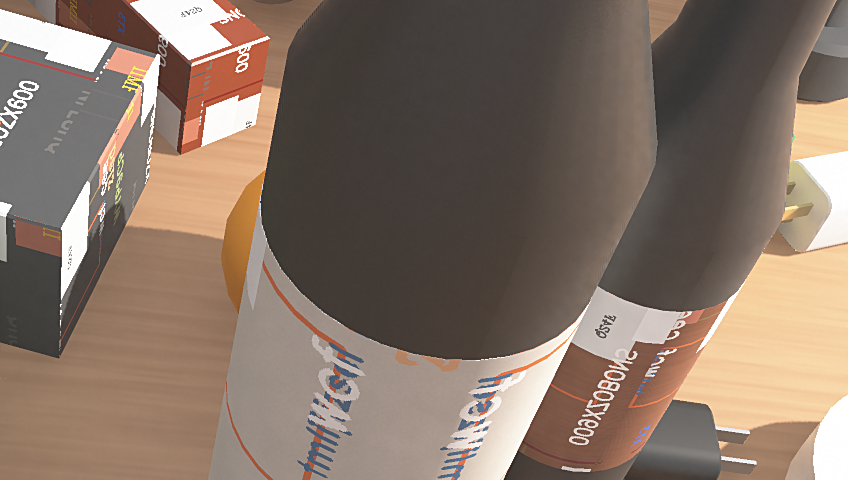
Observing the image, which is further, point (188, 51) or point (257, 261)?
point (188, 51)

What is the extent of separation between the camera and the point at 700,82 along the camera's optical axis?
0.936 feet

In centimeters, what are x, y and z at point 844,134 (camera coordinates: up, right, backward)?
(5.1, 20.4, -59.6)

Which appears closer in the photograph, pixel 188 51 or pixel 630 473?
pixel 630 473

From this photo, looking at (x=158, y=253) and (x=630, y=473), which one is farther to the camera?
(x=158, y=253)

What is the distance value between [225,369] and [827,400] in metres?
0.229

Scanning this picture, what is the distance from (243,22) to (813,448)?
0.261 metres

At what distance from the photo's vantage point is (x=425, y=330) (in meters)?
0.237

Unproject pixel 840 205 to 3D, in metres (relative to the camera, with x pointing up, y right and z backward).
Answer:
(0.014, 0.172, -0.506)

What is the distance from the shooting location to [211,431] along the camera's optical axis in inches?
15.65

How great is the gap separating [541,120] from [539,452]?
177 mm

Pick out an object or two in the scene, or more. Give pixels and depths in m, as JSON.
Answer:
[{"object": "charger", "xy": [688, 447], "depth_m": 0.415}]

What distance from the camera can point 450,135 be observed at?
21.1 cm

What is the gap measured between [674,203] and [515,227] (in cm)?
9.0

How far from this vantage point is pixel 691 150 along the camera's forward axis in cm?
29.1

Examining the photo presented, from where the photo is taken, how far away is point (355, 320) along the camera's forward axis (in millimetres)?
240

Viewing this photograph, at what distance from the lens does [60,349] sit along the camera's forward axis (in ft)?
1.315

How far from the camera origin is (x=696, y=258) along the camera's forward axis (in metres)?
0.303
